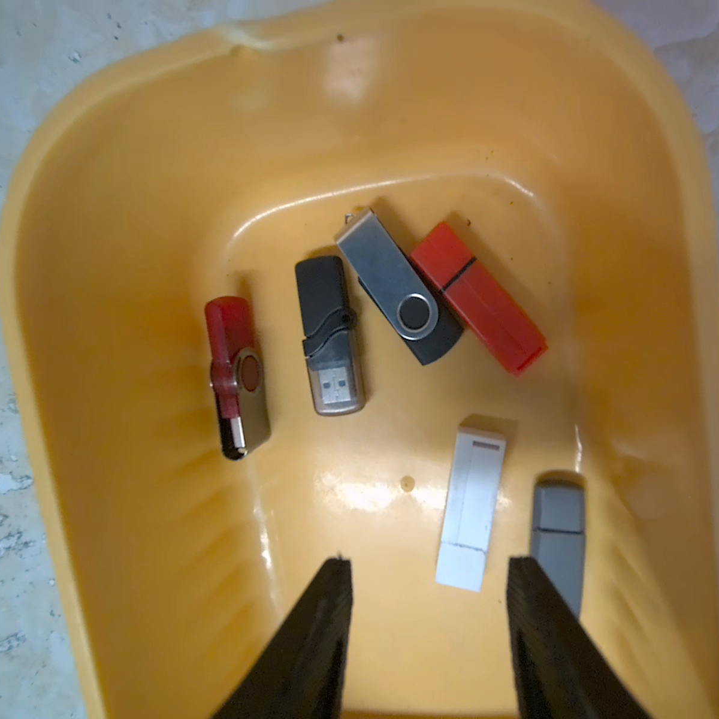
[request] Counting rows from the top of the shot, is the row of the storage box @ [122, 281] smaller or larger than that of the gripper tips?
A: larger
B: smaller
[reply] B
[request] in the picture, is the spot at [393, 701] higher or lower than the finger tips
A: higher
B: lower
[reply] B
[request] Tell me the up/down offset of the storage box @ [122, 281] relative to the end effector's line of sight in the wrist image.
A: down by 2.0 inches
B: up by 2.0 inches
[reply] B
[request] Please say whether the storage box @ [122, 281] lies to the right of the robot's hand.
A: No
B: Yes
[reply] A
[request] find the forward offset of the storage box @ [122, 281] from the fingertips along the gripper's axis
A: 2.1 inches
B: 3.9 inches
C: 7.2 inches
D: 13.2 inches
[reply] A
